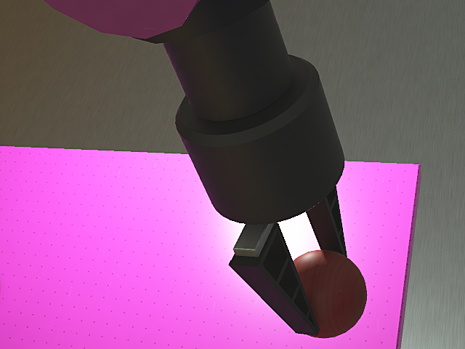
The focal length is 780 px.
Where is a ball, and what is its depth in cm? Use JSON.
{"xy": [332, 290], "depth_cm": 47.5}
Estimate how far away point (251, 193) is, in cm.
40.0
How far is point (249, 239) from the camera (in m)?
0.414
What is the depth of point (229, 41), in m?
0.359
